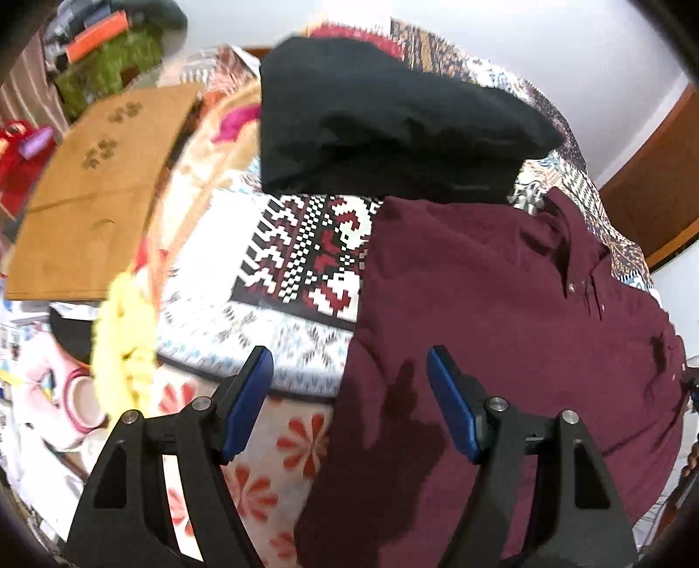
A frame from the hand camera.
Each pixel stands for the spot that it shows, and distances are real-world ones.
The segment joining the point at (198, 292) and the point at (449, 191) has a length of 197 millimetres.
The point at (136, 275) is farther from the camera than the point at (465, 483) by 39 millimetres.
The image puts the point at (198, 292) at a depth of 134 millimetres.
